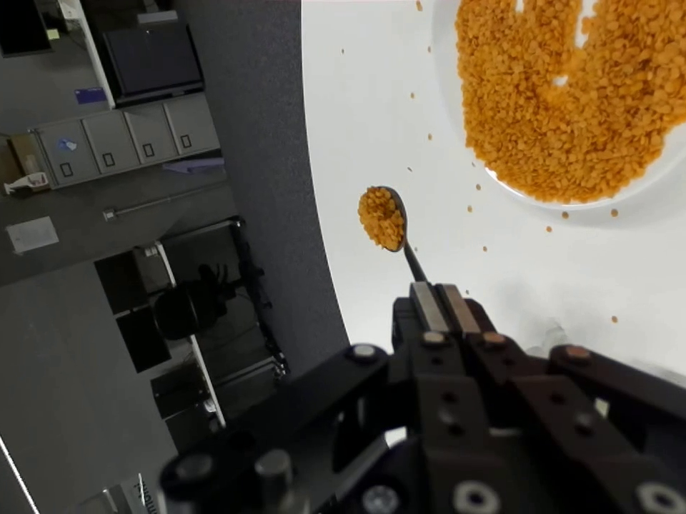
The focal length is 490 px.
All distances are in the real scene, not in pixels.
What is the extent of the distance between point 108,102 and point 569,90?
4.126 m

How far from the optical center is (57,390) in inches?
164.43

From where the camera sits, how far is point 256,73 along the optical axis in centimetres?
285.0

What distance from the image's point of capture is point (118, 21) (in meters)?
3.914

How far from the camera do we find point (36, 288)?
3991mm

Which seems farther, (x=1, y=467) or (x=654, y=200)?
(x=1, y=467)

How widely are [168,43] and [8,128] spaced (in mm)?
1388

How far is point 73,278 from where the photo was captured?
4.098 meters

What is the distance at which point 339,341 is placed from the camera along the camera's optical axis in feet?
10.094

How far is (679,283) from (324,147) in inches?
16.14

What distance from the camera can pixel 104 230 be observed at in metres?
3.970

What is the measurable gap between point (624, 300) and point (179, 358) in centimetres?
460.8

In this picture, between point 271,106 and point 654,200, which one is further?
point 271,106

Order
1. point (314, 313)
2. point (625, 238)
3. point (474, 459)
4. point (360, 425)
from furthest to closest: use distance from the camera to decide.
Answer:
1. point (314, 313)
2. point (625, 238)
3. point (360, 425)
4. point (474, 459)

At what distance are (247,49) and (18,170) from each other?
7.049 ft

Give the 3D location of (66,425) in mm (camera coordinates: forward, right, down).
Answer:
(4249, -2414, 1469)

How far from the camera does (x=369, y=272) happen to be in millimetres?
589

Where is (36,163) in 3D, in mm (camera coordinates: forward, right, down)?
(3642, -2296, -704)

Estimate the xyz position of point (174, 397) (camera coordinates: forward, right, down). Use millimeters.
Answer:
(4459, -1537, 1290)

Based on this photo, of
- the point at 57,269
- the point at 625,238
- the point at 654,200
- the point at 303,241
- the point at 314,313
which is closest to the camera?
the point at 654,200

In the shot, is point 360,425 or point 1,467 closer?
point 360,425

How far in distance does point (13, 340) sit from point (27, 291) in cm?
41.6

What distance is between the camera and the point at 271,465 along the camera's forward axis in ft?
0.280
